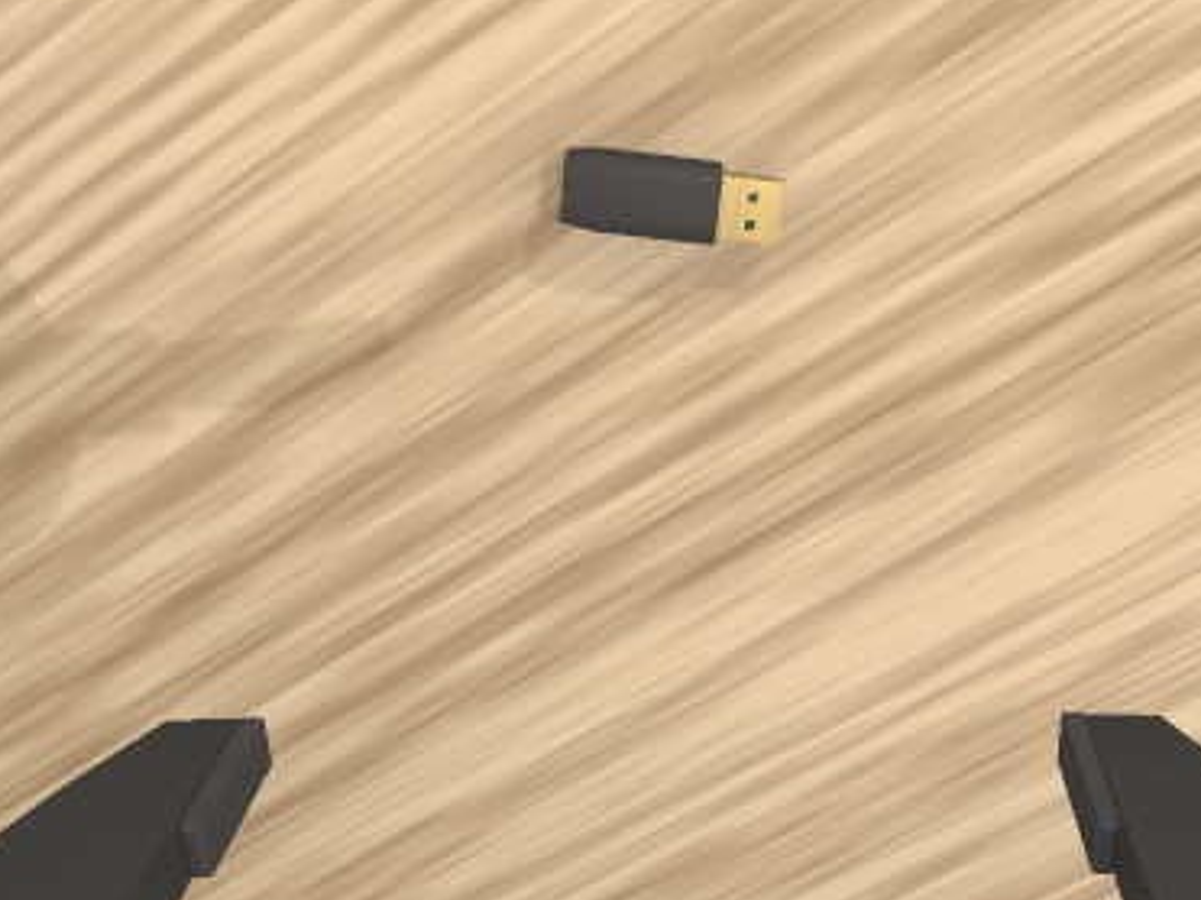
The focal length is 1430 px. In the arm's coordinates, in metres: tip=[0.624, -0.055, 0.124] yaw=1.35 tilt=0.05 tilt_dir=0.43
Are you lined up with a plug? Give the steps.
Plug: at (668, 199)
Where the gripper would land: (697, 208)
Error right in the picture: about -0.005 m
Error up in the picture: about 0.002 m
Picture right, in the arm's axes = (cos(yaw), sin(yaw)) = (cos(1.35), sin(1.35)) = (0.219, 0.976)
Picture up, in the arm's axes = (-sin(yaw), cos(yaw)) = (-0.976, 0.219)
Move = error right * picture right + error up * picture up = -0.005 * (0.219, 0.976) + 0.002 * (-0.976, 0.219) = (-0.003, -0.004) m
New position = tip + move = (0.624, -0.055) + (-0.003, -0.004) = (0.621, -0.059) m
Distance to move = sqrt((-0.003)^2 + (-0.004)^2) = 0.005 m
Lined up (within 0.02 m)? 0.005 < 0.02, so yes
